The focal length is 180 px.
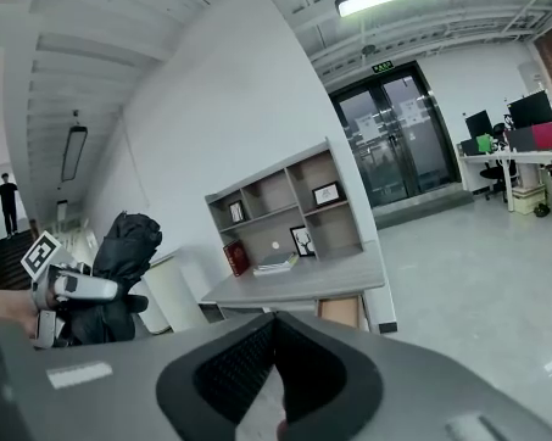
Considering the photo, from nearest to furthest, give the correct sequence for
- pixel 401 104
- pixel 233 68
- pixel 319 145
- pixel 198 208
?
pixel 319 145, pixel 233 68, pixel 198 208, pixel 401 104

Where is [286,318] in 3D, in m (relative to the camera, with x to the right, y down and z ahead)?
(0.006, 0.056, 0.097)

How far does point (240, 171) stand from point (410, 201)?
3.211 m

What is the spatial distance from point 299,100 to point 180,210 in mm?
1321

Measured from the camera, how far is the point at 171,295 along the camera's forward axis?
4.024 ft

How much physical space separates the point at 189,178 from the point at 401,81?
3.917 m

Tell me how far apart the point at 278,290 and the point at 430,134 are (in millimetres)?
3794

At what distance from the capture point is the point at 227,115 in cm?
114.3

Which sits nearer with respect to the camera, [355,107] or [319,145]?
[319,145]

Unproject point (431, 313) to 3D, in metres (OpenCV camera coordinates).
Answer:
(1.148, 0.682, 1.021)

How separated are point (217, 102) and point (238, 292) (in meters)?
1.280

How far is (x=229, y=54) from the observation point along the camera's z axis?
101.0cm

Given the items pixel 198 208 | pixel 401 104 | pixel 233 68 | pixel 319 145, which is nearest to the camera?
pixel 319 145

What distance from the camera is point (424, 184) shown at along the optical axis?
2.836 metres

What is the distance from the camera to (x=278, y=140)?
105.7 centimetres

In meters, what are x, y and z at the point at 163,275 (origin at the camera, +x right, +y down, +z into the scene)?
(-0.841, 0.416, 1.216)

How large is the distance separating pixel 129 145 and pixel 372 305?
2.830 m

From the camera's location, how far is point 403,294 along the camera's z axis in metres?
1.365

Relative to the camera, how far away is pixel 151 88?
4.518 feet

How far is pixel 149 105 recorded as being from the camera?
1.437 m

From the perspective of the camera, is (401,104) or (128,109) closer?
(128,109)

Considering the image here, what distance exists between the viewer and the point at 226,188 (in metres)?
1.282
